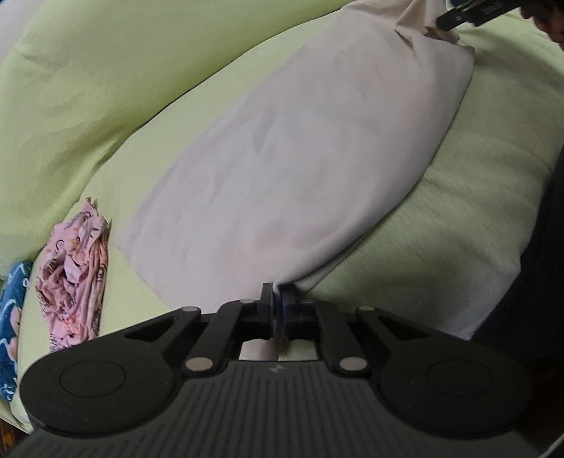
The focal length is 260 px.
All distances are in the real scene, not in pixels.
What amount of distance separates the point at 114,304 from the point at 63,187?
0.484 metres

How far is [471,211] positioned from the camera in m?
0.138

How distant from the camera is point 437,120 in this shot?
166mm

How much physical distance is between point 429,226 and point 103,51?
0.619 m

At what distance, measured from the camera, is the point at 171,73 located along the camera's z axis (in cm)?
45.7

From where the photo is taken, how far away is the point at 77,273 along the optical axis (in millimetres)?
319

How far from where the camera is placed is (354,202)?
0.172 meters

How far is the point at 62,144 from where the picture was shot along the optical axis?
449 millimetres

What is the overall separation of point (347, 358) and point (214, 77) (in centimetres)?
56.1

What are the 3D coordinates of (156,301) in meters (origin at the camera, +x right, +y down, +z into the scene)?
(-0.114, 0.072, 0.222)

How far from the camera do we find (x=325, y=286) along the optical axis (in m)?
0.163

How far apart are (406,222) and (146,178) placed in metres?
0.374

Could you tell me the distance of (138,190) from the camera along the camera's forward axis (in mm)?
373

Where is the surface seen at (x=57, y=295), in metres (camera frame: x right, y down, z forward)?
(-0.353, 0.112, 0.298)

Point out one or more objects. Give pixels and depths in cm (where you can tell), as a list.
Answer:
- pale beige cloth (300, 158)
- green-covered sofa seat (440, 229): 14.3 cm
- crumpled pink patterned garment (73, 278): 31.6 cm

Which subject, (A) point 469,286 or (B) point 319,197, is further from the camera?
(B) point 319,197

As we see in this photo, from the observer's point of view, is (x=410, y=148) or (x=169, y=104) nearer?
(x=410, y=148)

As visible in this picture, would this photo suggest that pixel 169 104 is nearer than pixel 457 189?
No
